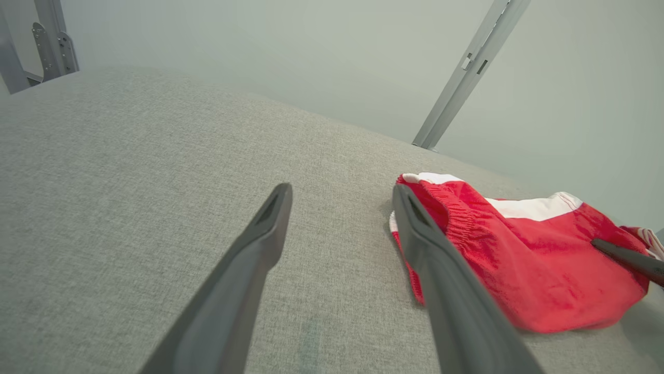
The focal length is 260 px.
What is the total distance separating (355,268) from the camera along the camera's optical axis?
19.6 cm

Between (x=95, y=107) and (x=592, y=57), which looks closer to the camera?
(x=95, y=107)

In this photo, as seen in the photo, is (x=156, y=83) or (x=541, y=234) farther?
(x=156, y=83)

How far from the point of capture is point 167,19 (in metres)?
0.583

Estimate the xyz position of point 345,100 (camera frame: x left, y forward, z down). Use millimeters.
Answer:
(-35, 677, -207)

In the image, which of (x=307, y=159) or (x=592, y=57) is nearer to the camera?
(x=307, y=159)

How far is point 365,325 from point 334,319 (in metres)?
0.022

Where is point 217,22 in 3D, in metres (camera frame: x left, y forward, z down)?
(0.269, 0.581, -0.364)

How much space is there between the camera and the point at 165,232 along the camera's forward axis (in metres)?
0.173

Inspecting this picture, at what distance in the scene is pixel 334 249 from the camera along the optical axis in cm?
20.4

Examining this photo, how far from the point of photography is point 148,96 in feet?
0.967

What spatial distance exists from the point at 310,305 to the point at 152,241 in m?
0.115

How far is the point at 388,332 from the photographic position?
0.169 metres

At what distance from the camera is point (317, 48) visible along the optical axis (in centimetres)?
60.3

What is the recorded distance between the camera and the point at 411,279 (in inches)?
7.75

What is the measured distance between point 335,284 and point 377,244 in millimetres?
57

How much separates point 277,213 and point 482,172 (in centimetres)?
44.3
